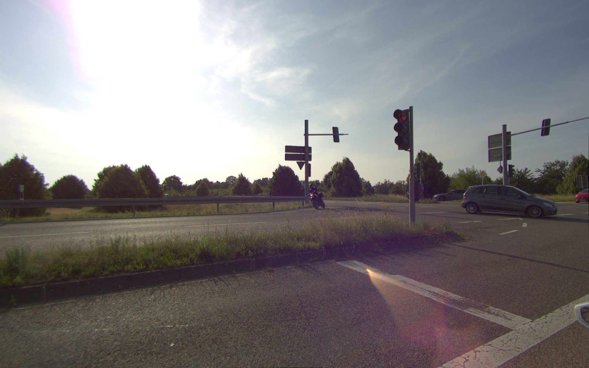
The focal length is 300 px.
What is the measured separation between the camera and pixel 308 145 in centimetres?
2752

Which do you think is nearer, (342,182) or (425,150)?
(425,150)

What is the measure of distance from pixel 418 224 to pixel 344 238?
255 centimetres

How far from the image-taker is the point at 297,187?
2601 inches

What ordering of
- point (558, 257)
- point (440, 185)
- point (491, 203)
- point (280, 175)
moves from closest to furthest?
point (558, 257) < point (491, 203) < point (440, 185) < point (280, 175)

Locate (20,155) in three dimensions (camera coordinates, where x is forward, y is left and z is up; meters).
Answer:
(25.50, 23.37, 2.47)

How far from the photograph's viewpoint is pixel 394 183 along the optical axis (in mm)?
72243

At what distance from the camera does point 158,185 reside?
58.3 meters

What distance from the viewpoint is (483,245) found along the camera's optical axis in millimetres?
7391

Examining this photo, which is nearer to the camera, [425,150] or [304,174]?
[304,174]

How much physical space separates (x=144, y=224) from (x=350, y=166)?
4951cm

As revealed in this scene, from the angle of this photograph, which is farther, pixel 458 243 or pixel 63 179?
pixel 63 179

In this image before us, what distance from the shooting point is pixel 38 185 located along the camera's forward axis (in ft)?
84.4

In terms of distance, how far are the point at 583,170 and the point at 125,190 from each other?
74.0 meters

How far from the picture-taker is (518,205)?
1560 centimetres

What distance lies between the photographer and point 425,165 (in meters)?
46.8

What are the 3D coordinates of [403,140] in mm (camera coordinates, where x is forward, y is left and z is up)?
(8711, -3087, 1275)

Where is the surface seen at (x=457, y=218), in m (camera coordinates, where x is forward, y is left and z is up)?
(13.37, -7.11, -1.36)

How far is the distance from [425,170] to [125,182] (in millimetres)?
42489

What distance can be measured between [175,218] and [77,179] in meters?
79.1

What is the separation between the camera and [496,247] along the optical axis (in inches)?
288

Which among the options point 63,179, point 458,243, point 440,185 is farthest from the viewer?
point 63,179

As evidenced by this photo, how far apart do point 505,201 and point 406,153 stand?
10411 mm
